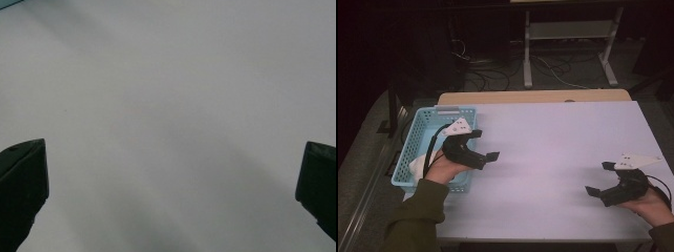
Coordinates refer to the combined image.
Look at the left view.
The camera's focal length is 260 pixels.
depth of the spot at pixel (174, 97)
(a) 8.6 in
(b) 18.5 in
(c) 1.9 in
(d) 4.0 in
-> a
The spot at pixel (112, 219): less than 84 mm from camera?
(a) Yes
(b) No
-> b
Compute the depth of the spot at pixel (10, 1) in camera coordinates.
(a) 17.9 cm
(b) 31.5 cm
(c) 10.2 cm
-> b
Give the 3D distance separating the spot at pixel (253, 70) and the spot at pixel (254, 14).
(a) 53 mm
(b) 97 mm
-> b
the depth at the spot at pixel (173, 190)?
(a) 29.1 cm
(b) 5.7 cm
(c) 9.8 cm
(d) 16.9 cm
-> d
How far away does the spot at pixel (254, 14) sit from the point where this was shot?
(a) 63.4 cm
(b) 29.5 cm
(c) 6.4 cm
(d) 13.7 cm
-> b
